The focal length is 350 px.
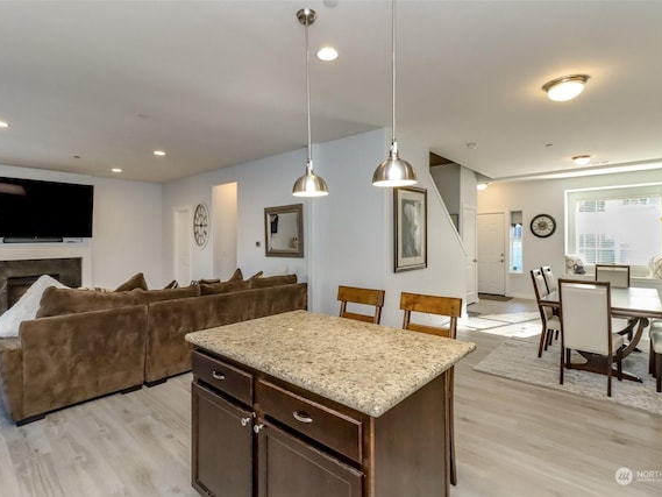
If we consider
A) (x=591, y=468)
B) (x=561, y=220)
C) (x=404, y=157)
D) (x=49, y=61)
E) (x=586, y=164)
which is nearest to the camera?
(x=591, y=468)

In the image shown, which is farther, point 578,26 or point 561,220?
point 561,220

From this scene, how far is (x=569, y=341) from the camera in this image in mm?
3257

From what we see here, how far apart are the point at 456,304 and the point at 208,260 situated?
19.3 feet

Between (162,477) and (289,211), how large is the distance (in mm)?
3664

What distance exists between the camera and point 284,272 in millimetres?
4981

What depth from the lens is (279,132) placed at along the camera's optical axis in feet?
13.8

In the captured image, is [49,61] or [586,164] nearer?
[49,61]

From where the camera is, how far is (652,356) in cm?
351

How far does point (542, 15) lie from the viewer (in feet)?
6.58

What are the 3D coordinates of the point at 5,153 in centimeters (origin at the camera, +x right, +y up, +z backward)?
(-474, 139, -505)

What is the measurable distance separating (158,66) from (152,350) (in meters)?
2.42

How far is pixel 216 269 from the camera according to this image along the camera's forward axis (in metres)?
6.93

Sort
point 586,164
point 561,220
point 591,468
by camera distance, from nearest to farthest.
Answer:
point 591,468
point 586,164
point 561,220

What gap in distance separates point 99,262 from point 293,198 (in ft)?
15.7

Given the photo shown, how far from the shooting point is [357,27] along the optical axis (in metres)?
2.10

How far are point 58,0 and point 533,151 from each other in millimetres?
5473

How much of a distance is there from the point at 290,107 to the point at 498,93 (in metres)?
1.90

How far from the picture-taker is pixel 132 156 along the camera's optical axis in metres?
5.37

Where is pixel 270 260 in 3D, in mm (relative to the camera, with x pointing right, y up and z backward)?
(-962, -183, -5522)

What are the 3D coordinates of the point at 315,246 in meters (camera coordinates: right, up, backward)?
(-0.21, 0.03, -4.78)

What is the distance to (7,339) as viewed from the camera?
281cm
